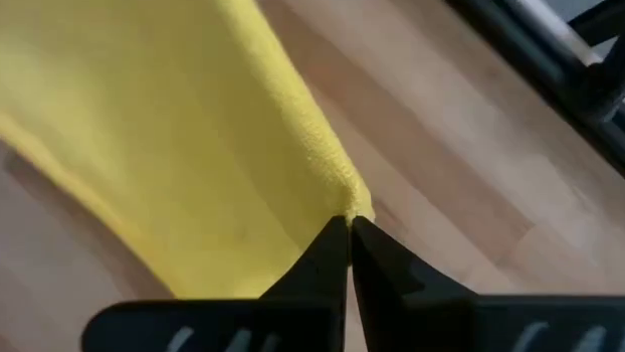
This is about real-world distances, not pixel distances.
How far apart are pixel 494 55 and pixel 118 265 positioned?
0.28 metres

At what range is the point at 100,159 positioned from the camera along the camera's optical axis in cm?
20.6

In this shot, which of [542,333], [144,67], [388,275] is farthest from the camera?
[144,67]

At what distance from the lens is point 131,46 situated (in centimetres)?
20.3

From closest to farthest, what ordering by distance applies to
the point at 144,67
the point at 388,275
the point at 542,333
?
the point at 542,333 < the point at 388,275 < the point at 144,67

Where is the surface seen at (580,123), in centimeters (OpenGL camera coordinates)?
(16.8, 3.3, -19.9)

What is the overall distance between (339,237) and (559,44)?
19.9 cm

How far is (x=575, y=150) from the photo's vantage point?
205 mm

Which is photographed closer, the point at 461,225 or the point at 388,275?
the point at 388,275

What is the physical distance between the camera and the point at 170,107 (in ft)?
0.67

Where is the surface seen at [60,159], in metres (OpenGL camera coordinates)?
(-0.157, 0.010, -0.205)

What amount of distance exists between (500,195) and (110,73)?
260 millimetres

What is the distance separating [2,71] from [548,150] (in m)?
0.34

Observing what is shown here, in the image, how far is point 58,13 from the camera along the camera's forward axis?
20.2 cm

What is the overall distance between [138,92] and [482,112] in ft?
0.72

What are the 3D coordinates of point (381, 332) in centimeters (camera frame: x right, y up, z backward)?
(1.5, -3.4, -7.0)

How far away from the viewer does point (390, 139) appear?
0.21 m

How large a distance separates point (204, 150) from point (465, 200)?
0.554ft

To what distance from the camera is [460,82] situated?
0.21 metres

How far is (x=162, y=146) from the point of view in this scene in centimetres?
20.5

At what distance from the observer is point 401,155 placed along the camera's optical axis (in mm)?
209

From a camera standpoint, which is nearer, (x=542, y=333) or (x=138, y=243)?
(x=542, y=333)

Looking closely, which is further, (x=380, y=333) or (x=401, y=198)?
(x=401, y=198)
